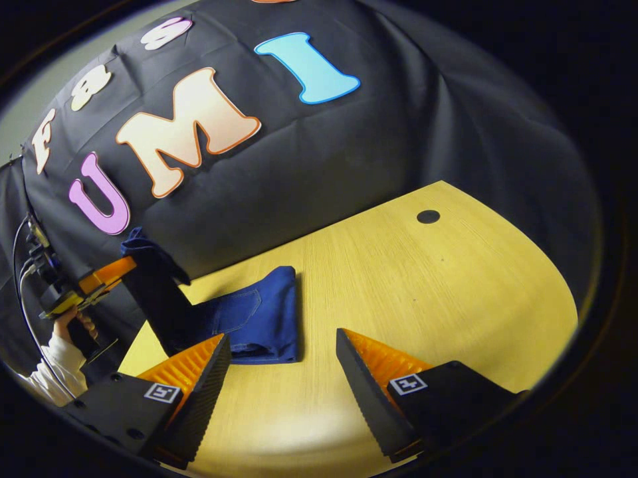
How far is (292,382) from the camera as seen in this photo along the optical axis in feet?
0.87

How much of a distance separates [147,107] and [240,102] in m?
0.29

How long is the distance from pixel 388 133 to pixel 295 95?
0.26m

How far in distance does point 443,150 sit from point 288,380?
0.77 meters

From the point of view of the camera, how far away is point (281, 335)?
0.32 metres

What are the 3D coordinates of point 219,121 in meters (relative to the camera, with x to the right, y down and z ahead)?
(-0.234, -0.343, 0.420)

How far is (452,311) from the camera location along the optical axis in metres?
0.26

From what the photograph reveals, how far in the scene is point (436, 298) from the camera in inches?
11.42

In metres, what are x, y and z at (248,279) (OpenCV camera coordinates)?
(-0.194, 0.131, 0.562)

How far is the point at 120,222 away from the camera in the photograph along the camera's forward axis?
48.9cm

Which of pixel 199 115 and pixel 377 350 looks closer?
pixel 377 350

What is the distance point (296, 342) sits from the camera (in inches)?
12.46

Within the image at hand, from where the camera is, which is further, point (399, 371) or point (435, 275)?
point (435, 275)

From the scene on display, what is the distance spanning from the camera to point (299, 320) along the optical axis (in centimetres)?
37.5

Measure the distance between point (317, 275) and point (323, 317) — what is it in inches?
4.84

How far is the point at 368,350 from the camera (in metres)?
0.12

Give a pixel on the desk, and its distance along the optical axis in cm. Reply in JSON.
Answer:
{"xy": [387, 279], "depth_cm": 37.1}

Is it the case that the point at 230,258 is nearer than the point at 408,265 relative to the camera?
No
